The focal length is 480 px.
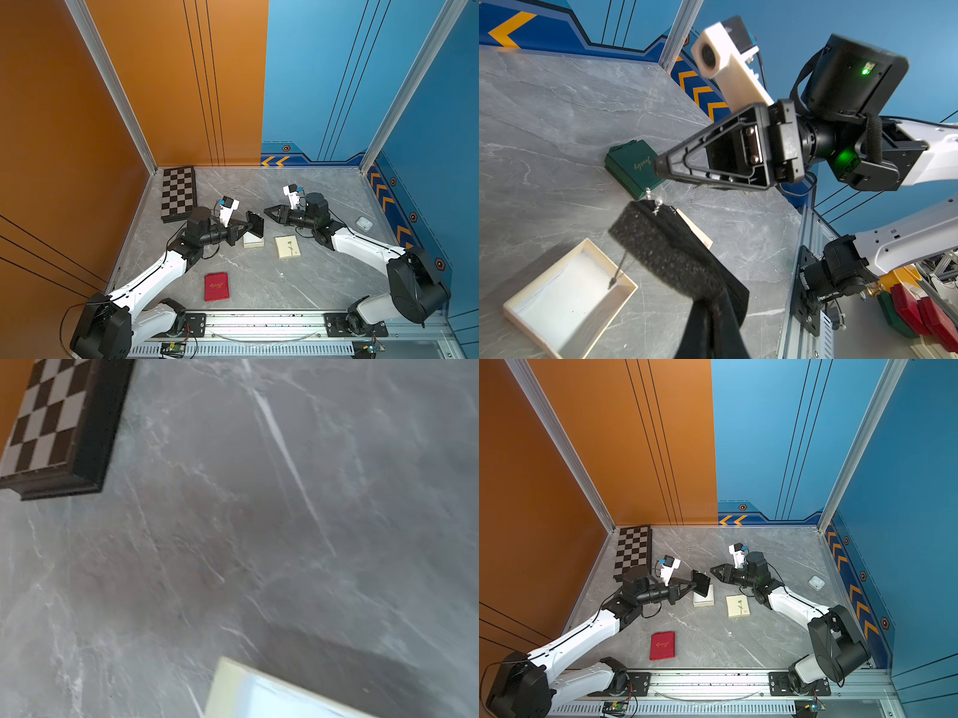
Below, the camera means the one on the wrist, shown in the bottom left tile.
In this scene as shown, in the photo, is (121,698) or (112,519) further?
(112,519)

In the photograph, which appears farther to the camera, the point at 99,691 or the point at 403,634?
the point at 99,691

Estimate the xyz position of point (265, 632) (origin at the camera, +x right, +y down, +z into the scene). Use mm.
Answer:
(11, 50, 302)

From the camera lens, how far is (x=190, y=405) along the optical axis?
40.0 cm

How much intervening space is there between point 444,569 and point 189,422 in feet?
0.670

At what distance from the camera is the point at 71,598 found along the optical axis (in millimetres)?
414

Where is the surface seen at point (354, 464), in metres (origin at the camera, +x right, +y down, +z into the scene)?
(0.057, -0.038, 0.305)

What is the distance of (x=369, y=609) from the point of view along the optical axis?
276mm

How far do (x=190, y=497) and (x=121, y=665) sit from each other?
0.128 metres

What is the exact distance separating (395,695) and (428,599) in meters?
0.043

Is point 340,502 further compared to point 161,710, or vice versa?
point 161,710

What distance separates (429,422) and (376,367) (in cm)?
4.8

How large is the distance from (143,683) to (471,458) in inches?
8.62

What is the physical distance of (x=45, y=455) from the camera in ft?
1.476

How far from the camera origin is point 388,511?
0.938 feet

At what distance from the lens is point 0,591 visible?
1.625ft

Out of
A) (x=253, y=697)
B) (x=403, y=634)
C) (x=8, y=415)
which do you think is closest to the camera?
(x=403, y=634)

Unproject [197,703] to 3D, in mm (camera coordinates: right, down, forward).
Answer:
(-28, 95, 311)

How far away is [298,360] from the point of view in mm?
350

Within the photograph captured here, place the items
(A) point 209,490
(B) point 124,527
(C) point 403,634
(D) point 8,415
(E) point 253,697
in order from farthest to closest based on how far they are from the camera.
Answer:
(D) point 8,415
(B) point 124,527
(A) point 209,490
(E) point 253,697
(C) point 403,634

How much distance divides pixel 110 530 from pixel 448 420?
244mm

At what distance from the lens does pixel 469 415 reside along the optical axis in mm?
281

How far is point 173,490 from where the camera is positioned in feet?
1.248
